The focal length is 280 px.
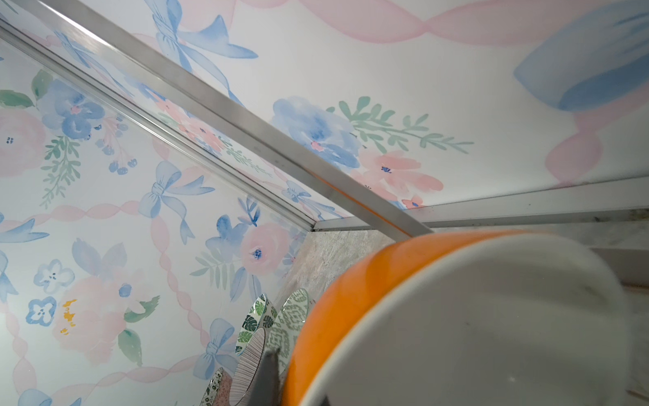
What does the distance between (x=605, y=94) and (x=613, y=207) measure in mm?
73

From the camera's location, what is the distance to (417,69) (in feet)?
0.70

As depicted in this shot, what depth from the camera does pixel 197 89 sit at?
0.12 m

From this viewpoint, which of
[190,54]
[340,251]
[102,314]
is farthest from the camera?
[102,314]

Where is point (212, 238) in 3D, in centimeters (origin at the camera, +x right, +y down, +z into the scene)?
(-30.1, 9.0, 70.0)

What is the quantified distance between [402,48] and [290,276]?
552 millimetres

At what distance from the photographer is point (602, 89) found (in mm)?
173

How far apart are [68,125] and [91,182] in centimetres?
14.2

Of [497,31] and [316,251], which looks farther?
[316,251]

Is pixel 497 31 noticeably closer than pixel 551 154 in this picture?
Yes

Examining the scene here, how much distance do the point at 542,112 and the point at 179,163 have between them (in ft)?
2.36

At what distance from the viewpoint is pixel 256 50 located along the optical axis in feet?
0.91

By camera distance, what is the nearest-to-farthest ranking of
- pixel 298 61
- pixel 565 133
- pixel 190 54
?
1. pixel 565 133
2. pixel 298 61
3. pixel 190 54

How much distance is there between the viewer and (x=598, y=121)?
189mm

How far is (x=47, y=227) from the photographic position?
1.815ft

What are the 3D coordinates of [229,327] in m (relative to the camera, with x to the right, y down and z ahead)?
(-0.253, 0.308, 0.691)

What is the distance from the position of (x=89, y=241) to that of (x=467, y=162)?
0.76 m

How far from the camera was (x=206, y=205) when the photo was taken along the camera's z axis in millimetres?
702

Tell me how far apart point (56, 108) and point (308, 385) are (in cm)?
87.1

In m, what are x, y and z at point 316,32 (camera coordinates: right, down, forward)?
(-0.008, -0.128, 0.225)

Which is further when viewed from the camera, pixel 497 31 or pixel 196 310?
pixel 196 310

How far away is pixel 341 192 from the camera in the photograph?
0.14 m

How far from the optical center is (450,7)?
0.17 m
